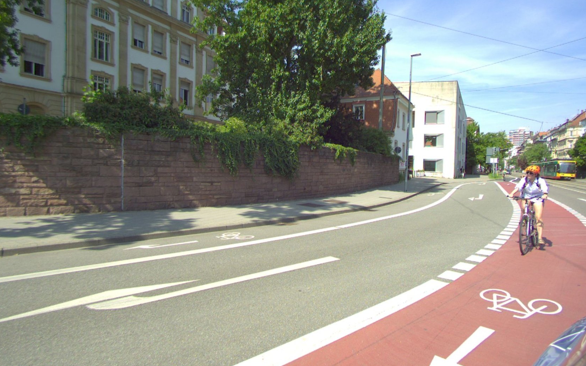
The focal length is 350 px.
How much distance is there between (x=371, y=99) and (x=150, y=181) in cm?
2690

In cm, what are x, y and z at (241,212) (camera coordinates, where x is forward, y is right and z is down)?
(1111, -165, 88)

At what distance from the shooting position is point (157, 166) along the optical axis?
1074cm

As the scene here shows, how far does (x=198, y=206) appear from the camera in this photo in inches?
459

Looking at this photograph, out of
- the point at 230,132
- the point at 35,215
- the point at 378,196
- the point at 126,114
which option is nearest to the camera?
the point at 35,215

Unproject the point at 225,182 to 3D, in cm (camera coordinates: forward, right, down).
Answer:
(1235, -239, -2)

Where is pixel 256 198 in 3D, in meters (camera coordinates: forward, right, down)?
(13.41, -1.41, 0.57)

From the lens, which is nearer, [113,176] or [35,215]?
[35,215]

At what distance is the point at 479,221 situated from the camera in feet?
35.6

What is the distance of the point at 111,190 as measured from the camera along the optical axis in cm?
996

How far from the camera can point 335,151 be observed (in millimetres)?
17931

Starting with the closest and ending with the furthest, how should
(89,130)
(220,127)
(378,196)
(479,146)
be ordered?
(89,130), (220,127), (378,196), (479,146)

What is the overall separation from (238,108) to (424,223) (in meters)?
18.2

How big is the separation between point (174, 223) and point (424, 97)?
167ft

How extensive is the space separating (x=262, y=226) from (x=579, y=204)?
50.5ft

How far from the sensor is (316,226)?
31.5 ft

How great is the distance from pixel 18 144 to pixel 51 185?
1247mm

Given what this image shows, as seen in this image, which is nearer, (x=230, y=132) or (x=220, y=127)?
(x=230, y=132)

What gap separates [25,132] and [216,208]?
219 inches

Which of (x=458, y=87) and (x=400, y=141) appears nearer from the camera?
(x=400, y=141)

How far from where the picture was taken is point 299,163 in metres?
14.5

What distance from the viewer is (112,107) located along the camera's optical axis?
10518mm

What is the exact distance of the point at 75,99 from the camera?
2681 centimetres
